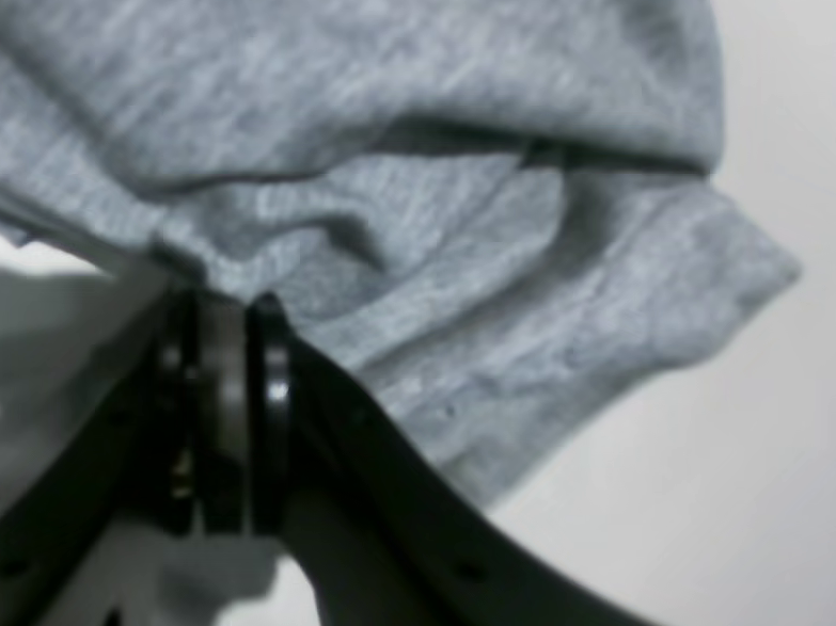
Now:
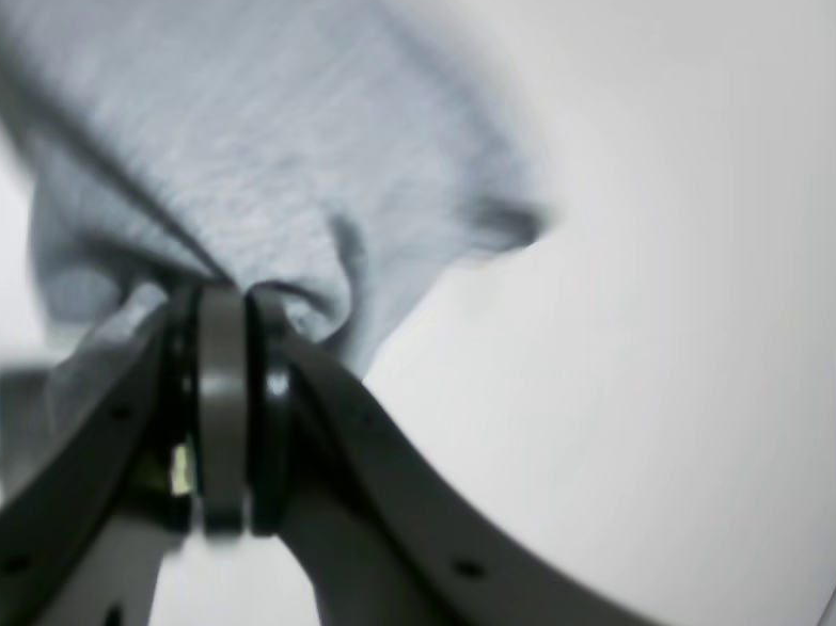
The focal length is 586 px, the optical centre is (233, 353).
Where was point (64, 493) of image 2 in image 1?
on the gripper
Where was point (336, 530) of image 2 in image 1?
on the gripper
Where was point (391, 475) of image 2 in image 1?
on the gripper
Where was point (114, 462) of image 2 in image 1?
on the gripper
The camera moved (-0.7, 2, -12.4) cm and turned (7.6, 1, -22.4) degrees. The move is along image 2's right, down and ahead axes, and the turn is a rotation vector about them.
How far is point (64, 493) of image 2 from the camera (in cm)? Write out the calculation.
Match in image 1: it moves with the camera, so can't triangulate
Depth ≈ 7.0 cm
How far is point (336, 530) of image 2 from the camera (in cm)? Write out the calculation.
Match in image 1: it moves with the camera, so can't triangulate
Depth ≈ 7.9 cm
